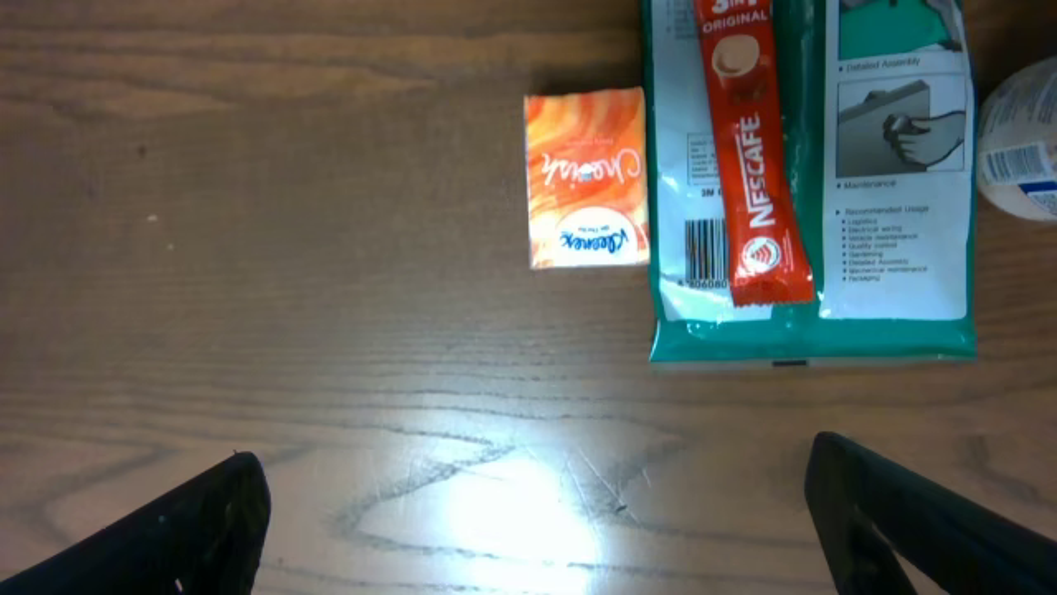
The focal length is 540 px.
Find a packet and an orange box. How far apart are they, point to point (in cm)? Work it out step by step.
Packet: pixel (768, 263), depth ≈ 22.6 cm
Orange box: pixel (585, 129), depth ≈ 22.2 cm
Gap in the image plane ≈ 9.6 cm
Depth gap = 22.6 − 22.2 = 0.4 cm
Total distance = √(gap in the image plane² + depth gap²) = √(9.6² + 0.4²) = 9.6 cm
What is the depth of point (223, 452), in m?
0.292
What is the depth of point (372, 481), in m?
0.284
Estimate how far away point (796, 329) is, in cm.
23.9
